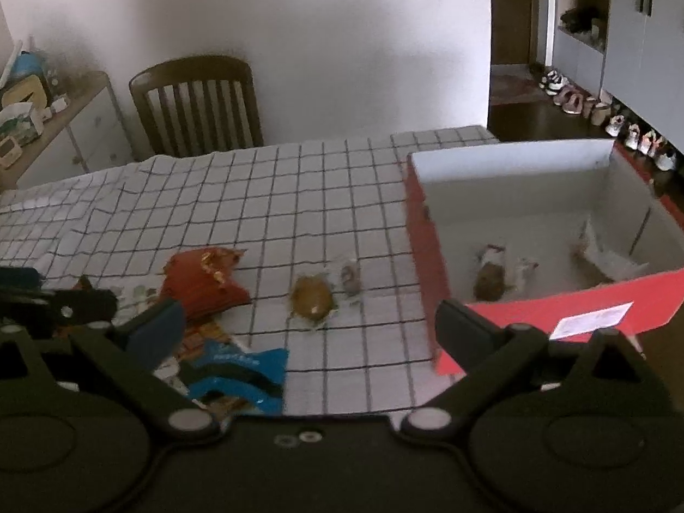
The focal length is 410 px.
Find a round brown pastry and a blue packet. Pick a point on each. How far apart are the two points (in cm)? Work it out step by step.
Round brown pastry: at (313, 296), depth ≈ 39.5 cm
Blue packet: at (238, 369), depth ≈ 31.4 cm
Gap in the image plane ≈ 7.8 cm
Depth gap = 39.5 − 31.4 = 8.1 cm
Distance = √(gap in the image plane² + depth gap²) = √(7.8² + 8.1²) = 11.2 cm
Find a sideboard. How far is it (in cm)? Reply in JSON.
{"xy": [65, 121], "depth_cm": 97.6}
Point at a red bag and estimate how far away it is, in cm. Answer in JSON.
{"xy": [201, 280], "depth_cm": 39.4}
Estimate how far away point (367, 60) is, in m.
1.219
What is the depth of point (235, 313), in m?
0.423
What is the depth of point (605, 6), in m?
2.006
